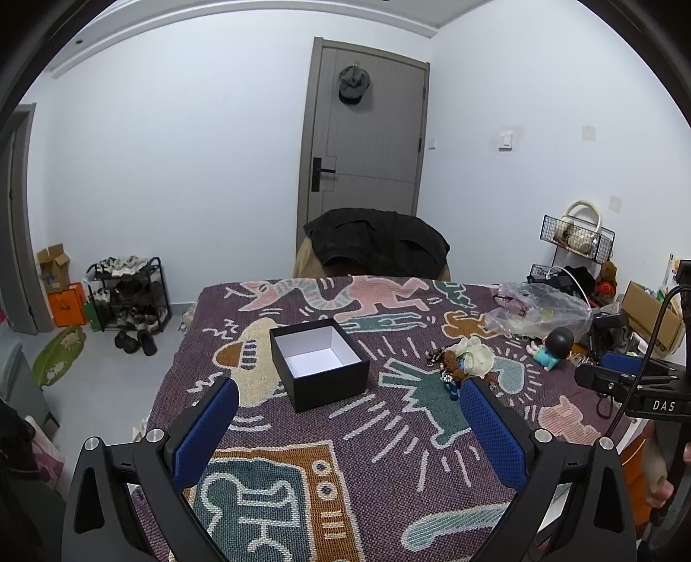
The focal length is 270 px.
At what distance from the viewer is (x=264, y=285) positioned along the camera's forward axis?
1.951ft

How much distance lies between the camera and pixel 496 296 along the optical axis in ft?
2.284

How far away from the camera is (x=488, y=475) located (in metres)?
0.232

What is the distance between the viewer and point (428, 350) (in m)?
0.459

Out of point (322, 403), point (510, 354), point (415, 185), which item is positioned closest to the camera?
point (322, 403)

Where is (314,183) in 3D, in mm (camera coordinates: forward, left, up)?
(1646, 224, 784)

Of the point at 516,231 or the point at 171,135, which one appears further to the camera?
the point at 171,135

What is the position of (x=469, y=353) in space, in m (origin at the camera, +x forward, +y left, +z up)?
(0.389, -0.195, -0.085)

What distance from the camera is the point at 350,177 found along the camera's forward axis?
5.556 feet

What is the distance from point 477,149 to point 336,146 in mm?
903

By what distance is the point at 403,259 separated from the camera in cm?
83.1

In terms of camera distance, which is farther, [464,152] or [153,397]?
[464,152]

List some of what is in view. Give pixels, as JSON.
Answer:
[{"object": "open black box", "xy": [320, 365]}]

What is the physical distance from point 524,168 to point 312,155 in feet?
4.171

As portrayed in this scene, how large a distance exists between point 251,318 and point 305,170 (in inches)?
55.41

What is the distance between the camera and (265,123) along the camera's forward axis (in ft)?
4.546

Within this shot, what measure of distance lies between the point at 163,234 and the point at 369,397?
183.6 centimetres

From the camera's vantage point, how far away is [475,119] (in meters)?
1.130
